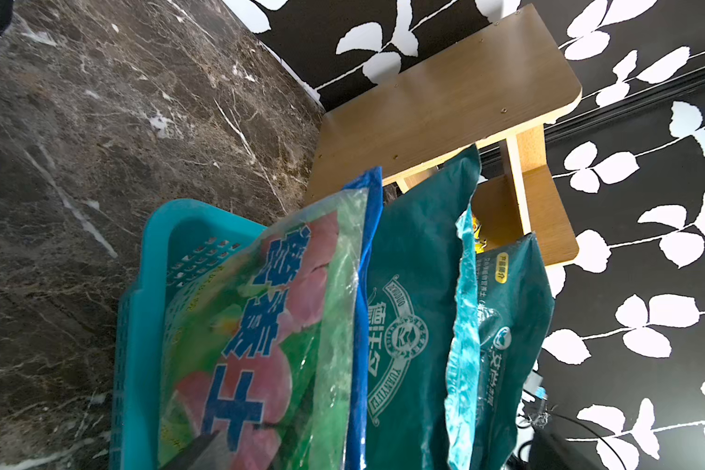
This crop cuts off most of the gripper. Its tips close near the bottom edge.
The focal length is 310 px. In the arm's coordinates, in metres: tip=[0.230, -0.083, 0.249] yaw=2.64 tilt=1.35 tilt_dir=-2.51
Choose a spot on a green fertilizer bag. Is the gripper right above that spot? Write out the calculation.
Green fertilizer bag: at (514, 288)
Going straight down, the gripper lands at: (323, 452)
Gap right in the image ≈ 0.139 m
Gap up in the image ≈ 0.117 m
Image right, in the arm's axes = (cos(yaw), sin(yaw)) = (cos(2.64), sin(2.64)) = (-0.877, 0.481)
Image up, in the arm's axes = (-sin(yaw), cos(yaw)) = (-0.481, -0.877)
Move = gap right · image right + gap up · image up = 0.139 · (-0.877, 0.481) + 0.117 · (-0.481, -0.877) = (-0.178, -0.036) m
Goal = tip + move = (0.230, -0.083) + (-0.178, -0.036) = (0.052, -0.119) m
Length of the move = √((-0.178)² + (-0.036)²) = 0.182 m
Lined up (within 0.02 m)? 0.182 ≥ 0.02, so no
